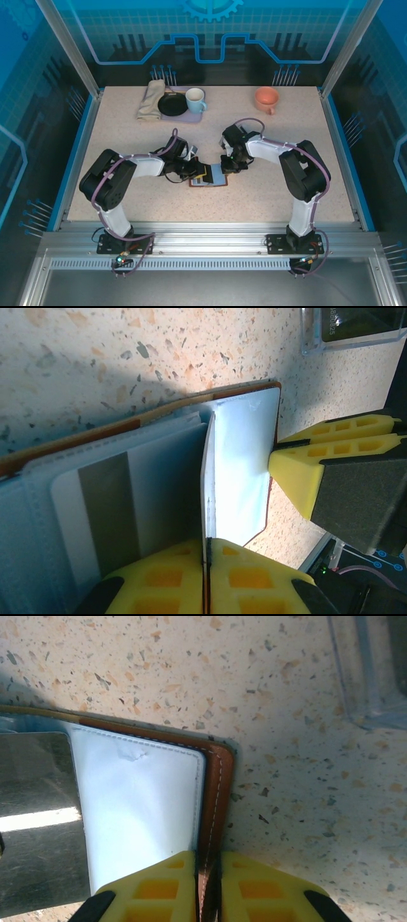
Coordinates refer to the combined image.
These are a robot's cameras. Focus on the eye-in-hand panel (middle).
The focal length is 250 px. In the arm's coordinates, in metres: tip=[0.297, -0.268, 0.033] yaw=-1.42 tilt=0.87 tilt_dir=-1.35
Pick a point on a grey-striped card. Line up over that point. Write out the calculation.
Grey-striped card: pixel (101, 512)
Going straight down, the gripper lands at: (183, 536)
Error right in the image ≈ -0.030 m
Error up in the image ≈ 0.028 m
Image right, in the arm's axes = (cos(yaw), sin(yaw)) = (cos(-1.42), sin(-1.42)) = (0.150, -0.989)
Image up, in the arm's axes = (-sin(yaw), cos(yaw)) = (0.989, 0.150)
Move = error right · image right + error up · image up = -0.030 · (0.150, -0.989) + 0.028 · (0.989, 0.150) = (0.023, 0.034) m
Target = tip + move = (0.297, -0.268) + (0.023, 0.034) = (0.320, -0.234) m
Distance to move = √(0.023² + 0.034²) = 0.041 m
Lined up before the move (within 0.02 m)? 0.041 ≥ 0.02, so no
